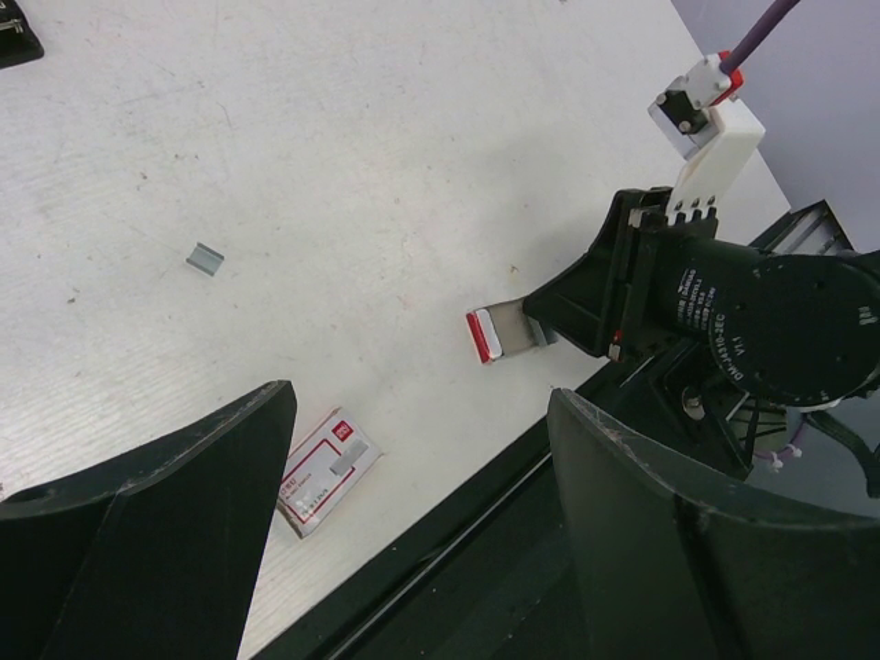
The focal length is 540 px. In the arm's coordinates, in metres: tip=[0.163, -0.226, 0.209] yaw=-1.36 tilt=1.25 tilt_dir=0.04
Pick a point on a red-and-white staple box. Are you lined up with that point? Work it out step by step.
Red-and-white staple box: at (327, 469)
Where the gripper would land if it went straight down: (279, 457)
Error right in the image ≈ 0.025 m
Error up in the image ≈ -0.005 m
Image right, in the arm's axes = (cos(yaw), sin(yaw)) = (cos(-1.36), sin(-1.36)) = (0.209, -0.978)
Image up, in the arm's axes = (-sin(yaw), cos(yaw)) = (0.978, 0.209)
Move = error right × image right + error up × image up = 0.025 × (0.209, -0.978) + (-0.005) × (0.978, 0.209) = (0.000, -0.025) m
New position = tip + move = (0.163, -0.226) + (0.000, -0.025) = (0.163, -0.251) m
Length of the move = √(0.000² + (-0.025)²) = 0.025 m
Lined up (within 0.02 m)? 0.025 ≥ 0.02, so no
